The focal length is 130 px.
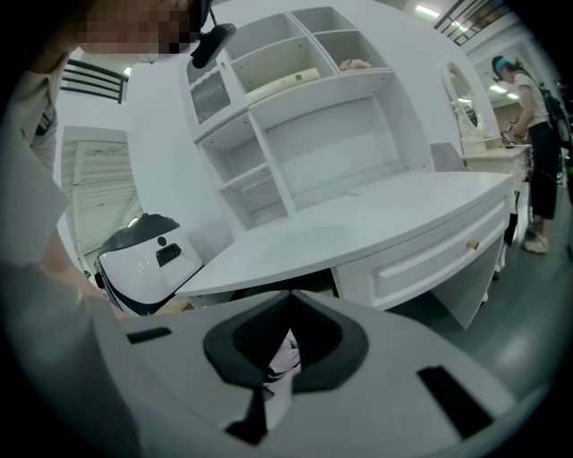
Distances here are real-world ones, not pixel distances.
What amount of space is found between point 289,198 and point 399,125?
0.70 meters

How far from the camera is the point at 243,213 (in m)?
0.71

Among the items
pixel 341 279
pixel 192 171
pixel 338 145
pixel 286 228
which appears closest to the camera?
pixel 341 279

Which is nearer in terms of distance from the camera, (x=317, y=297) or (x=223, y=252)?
(x=317, y=297)

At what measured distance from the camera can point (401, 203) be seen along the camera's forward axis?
0.26 meters

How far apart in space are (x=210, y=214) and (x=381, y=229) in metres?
0.95

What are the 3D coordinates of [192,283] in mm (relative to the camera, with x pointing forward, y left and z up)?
(280, 239, -138)

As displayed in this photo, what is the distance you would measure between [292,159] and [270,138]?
17.3 cm

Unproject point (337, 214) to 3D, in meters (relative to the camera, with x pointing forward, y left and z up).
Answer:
(0.381, -0.142, 0.039)

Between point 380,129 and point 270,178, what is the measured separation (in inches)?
27.26

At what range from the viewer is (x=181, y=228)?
0.71 m

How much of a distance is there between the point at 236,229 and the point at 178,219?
695mm

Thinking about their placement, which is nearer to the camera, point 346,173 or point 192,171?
point 346,173

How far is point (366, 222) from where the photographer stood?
24.5cm

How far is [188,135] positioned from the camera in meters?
0.68

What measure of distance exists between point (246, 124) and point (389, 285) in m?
0.74

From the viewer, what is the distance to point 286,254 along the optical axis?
0.26m

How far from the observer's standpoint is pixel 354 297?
0.20 metres

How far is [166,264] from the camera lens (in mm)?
530

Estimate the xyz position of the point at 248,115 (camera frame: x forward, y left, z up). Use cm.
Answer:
(43.7, 16.3, 44.7)

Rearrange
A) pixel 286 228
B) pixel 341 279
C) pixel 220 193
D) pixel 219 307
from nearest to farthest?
pixel 219 307 → pixel 341 279 → pixel 286 228 → pixel 220 193

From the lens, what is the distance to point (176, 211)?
874 millimetres

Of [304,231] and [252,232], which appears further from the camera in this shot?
[252,232]
